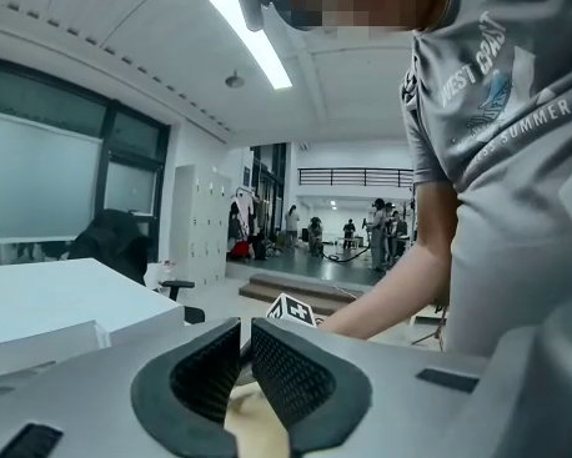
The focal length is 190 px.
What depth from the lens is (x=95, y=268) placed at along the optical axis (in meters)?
0.230

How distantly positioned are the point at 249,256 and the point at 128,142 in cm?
323.7

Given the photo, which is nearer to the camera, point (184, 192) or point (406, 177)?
point (184, 192)

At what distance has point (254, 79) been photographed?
201.7cm

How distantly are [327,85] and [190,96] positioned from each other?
1981 millimetres

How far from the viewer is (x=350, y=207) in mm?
5205

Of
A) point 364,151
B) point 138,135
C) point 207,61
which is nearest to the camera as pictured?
point 207,61

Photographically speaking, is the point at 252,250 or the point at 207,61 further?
the point at 252,250

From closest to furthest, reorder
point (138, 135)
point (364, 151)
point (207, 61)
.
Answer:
1. point (207, 61)
2. point (138, 135)
3. point (364, 151)

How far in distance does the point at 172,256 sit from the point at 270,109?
9.106ft

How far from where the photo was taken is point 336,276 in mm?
3435

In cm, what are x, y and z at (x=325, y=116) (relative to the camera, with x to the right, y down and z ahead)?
(66.6, -174.3, 271.5)

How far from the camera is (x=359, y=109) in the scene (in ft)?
8.604

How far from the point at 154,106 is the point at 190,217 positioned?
1704 millimetres

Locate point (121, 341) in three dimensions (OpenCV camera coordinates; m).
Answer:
(-0.147, 0.108, 0.118)

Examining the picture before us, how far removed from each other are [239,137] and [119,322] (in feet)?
13.171

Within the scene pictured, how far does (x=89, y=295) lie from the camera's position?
0.150m

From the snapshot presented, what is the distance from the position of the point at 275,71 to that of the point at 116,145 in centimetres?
221.7

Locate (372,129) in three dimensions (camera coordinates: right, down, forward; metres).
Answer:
(1.484, -1.623, 2.857)

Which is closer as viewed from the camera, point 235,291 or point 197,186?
point 197,186

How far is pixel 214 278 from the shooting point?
2954mm

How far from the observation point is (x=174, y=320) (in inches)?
7.27

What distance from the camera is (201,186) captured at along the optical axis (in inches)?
96.17
